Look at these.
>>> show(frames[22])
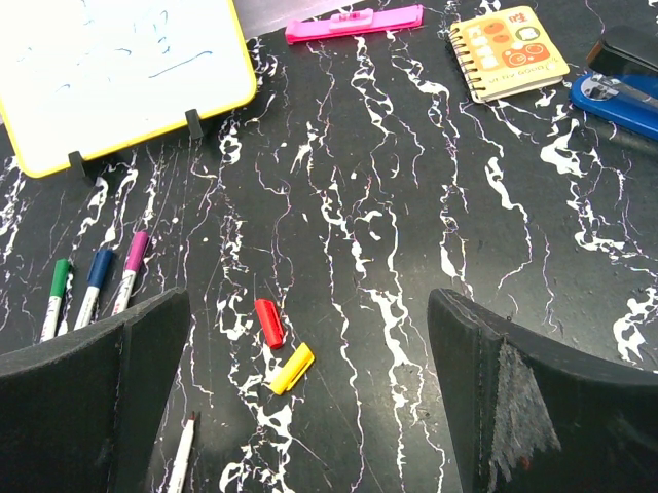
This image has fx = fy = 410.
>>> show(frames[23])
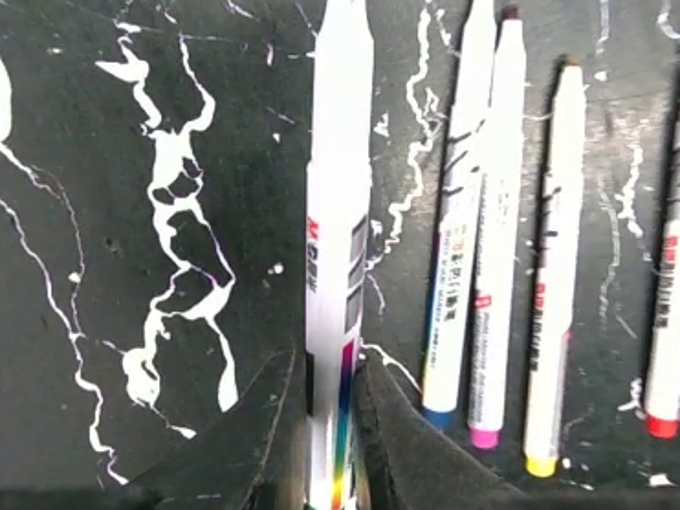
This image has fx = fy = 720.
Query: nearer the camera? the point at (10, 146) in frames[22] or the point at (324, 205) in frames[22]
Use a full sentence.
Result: Comparing how far the point at (10, 146) in frames[22] and the point at (324, 205) in frames[22] are from the camera, the nearer is the point at (324, 205) in frames[22].
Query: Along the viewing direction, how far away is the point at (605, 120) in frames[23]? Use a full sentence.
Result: Looking through the camera, the point at (605, 120) in frames[23] is about 20.1 cm away.
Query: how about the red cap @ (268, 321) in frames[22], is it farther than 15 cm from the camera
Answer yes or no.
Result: yes
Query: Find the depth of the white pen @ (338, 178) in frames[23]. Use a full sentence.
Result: The white pen @ (338, 178) in frames[23] has a depth from the camera of 10.7 cm.
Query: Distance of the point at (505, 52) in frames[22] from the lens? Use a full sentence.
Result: The distance between the lens and the point at (505, 52) in frames[22] is 37.5 cm.
